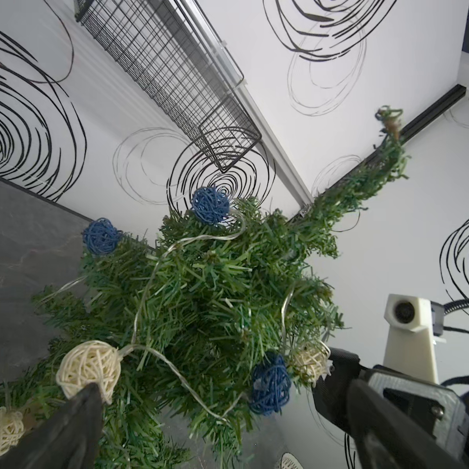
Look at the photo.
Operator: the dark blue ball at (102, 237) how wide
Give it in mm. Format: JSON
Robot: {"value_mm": 28}
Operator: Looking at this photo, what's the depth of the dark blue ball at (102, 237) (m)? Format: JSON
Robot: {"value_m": 0.222}
